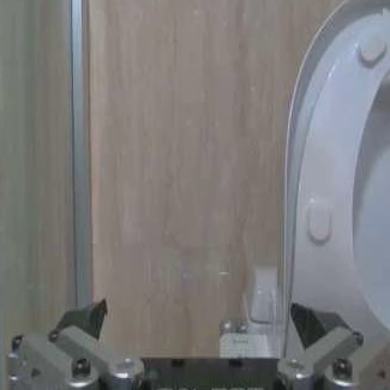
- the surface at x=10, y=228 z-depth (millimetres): 588
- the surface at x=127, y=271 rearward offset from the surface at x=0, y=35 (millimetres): 361
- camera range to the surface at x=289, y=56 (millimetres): 895
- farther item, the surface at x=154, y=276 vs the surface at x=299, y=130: surface at x=154, y=276
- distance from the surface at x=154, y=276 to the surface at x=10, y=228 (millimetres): 397
